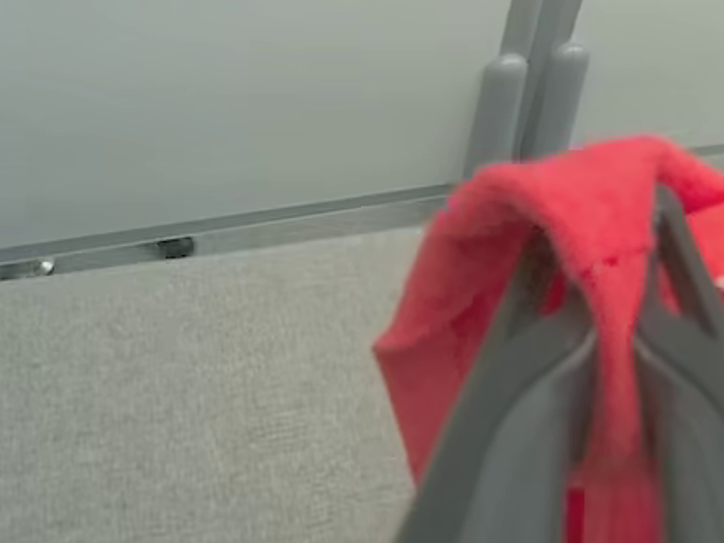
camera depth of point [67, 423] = 0.344 m
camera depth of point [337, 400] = 0.349 m
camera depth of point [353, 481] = 0.330 m
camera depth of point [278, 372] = 0.357 m
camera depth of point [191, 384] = 0.353 m
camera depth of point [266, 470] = 0.333 m
